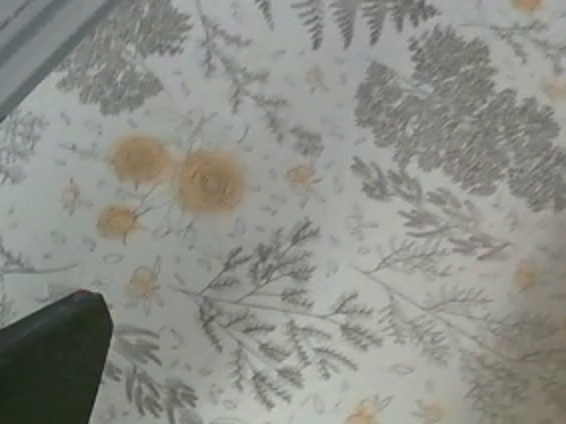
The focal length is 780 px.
(1) Estimate the distance from the camera to the surface at x=327, y=203.
Solution: 0.451 meters
(2) Checking: how far is the surface at x=537, y=83 from my camera right now?
Solution: 0.494 meters
(3) Pick the farther one: the surface at x=289, y=399 or the surface at x=1, y=413.
Solution: the surface at x=289, y=399
(4) Estimate how far from the lens the surface at x=519, y=347 is.
Solution: 0.438 meters
(5) How far off is the surface at x=195, y=145 from whoever took this picture?
Solution: 0.452 meters
(6) Does the gap between the lens and the surface at x=247, y=233 exceed 0.3 meters?
Solution: yes
(7) dist the surface at x=1, y=413 to the surface at x=195, y=145?
Solution: 0.346 meters
